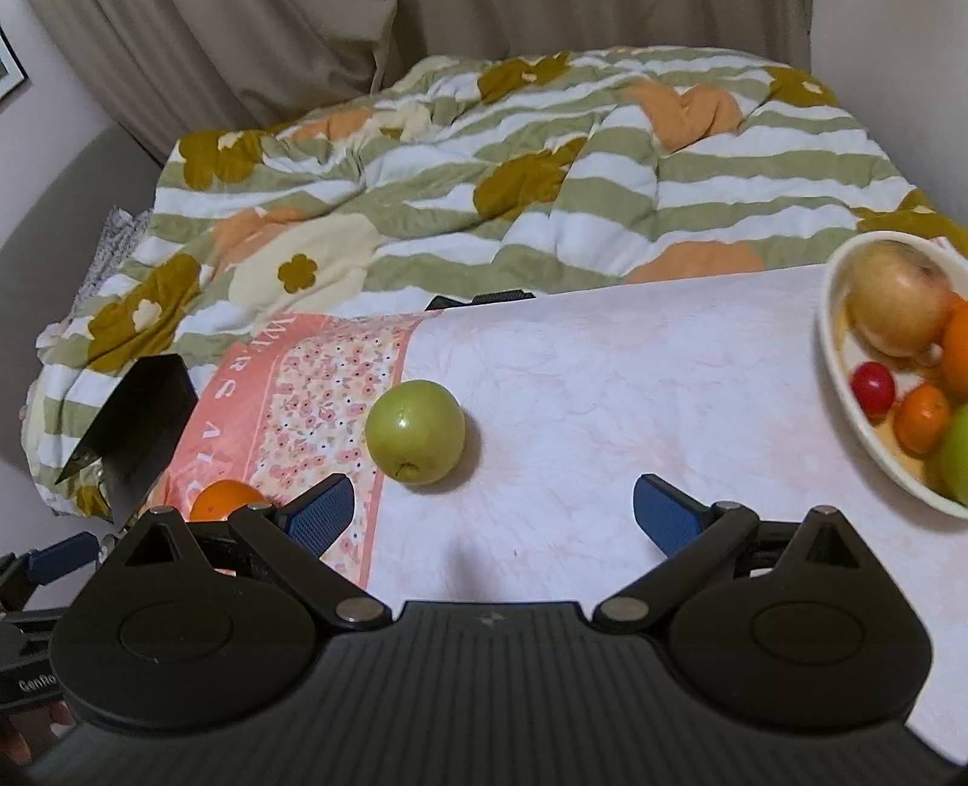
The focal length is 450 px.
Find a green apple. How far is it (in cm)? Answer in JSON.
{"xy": [415, 424], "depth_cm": 21.9}
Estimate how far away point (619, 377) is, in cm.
25.5
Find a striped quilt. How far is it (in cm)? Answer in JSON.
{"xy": [569, 170], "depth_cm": 59.7}
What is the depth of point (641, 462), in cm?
22.5
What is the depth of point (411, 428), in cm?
21.9
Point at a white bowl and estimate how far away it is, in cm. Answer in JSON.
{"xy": [835, 282], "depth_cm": 21.0}
